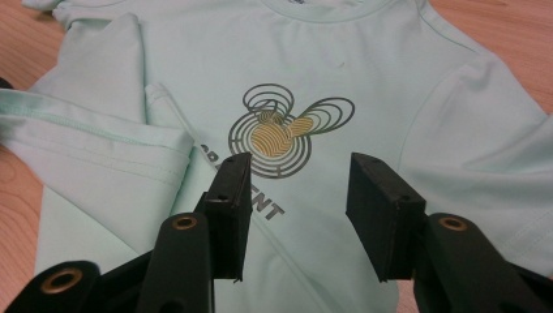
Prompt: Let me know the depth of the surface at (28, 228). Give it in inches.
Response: 6

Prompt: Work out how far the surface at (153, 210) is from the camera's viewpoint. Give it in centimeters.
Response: 15

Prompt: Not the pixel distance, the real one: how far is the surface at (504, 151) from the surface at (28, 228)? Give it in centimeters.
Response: 27

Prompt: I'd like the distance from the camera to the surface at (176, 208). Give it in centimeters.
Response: 16

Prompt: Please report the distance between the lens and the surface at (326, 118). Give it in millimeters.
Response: 172

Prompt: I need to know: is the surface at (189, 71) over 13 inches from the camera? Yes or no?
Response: No.

